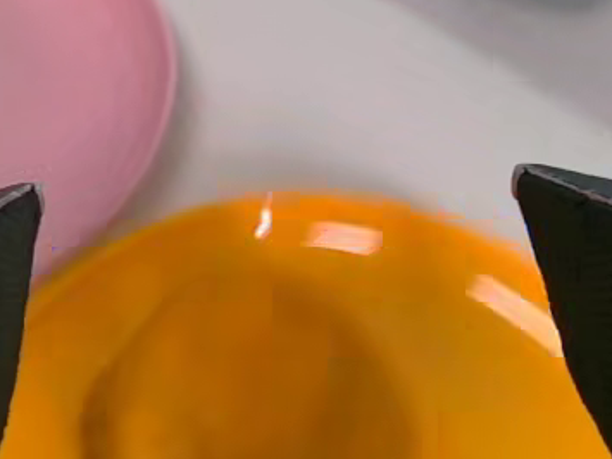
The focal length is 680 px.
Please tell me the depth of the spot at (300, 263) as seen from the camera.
20.2 cm
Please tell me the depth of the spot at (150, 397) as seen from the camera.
16.3 cm
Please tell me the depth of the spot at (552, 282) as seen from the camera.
9.9 cm
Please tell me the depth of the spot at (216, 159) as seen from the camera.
22.3 cm
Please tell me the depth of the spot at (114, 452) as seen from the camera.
15.4 cm
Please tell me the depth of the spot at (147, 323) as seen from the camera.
17.4 cm
